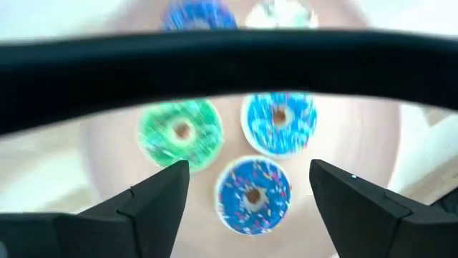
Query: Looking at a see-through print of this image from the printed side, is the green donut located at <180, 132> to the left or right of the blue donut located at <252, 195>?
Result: Left
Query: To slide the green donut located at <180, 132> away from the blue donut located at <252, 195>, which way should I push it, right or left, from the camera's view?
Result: Left
